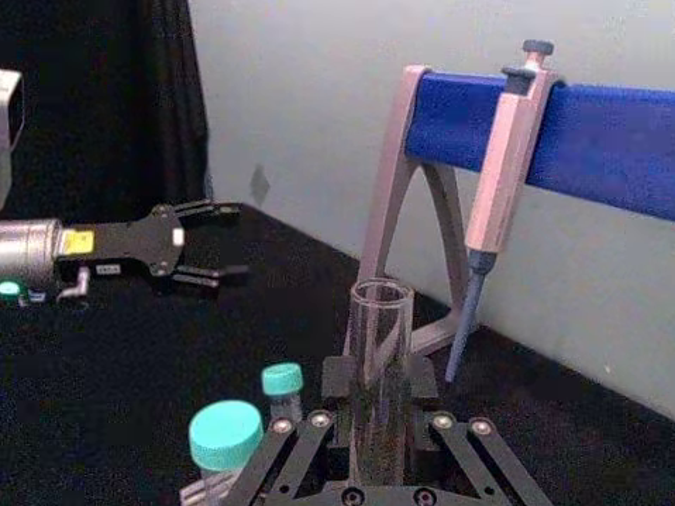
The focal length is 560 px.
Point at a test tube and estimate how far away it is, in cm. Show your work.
Position in the image: (388, 405)
Edge pixels: (353, 380), (409, 382)
Apparent span = √((409 − 353)² + (382 − 380)²) = 56 px
True span ≈ 1.5 cm
Depth = focal length × true span ÷ apparent span = 560 × 1.5 ÷ 56 = 15.0 cm
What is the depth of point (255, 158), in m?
0.947
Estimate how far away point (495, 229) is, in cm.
35.4
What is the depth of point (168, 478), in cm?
39.4
